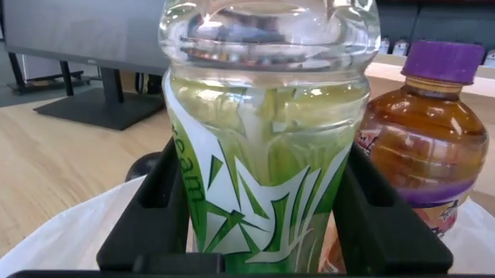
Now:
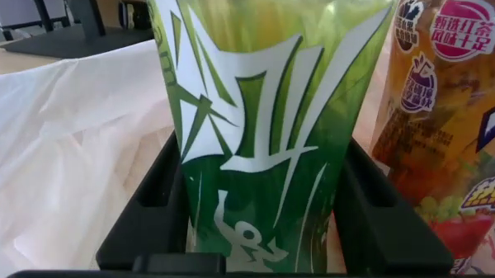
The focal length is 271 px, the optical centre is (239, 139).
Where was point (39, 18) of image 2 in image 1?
[59, 77]
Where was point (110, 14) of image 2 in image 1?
[128, 82]
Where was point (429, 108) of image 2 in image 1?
hidden
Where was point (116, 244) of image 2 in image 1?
on the gripper
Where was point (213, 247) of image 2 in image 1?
out of view
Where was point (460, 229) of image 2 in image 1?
out of view
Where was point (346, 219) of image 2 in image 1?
on the gripper
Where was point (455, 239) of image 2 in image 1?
out of view
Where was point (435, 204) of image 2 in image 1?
out of view
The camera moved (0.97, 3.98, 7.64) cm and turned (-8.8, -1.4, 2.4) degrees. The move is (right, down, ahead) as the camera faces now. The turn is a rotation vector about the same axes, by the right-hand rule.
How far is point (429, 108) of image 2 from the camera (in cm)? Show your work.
In image 1: hidden, so can't triangulate
Depth ≈ 9.8 cm
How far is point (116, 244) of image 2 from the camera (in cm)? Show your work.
In image 1: it moves with the camera, so can't triangulate
Depth ≈ 6.8 cm
